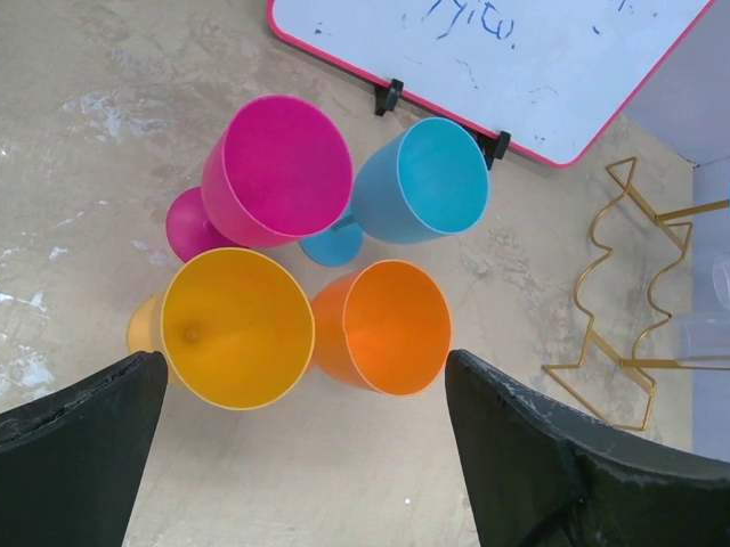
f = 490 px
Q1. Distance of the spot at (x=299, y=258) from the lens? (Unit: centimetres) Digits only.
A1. 45.6

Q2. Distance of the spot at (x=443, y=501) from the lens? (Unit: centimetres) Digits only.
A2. 50.5

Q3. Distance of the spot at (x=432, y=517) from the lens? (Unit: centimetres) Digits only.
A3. 49.6

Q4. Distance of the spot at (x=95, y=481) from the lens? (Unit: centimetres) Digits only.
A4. 9.8

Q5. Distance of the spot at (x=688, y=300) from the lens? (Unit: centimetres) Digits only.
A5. 82.8

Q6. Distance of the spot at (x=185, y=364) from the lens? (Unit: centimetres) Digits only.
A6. 33.5

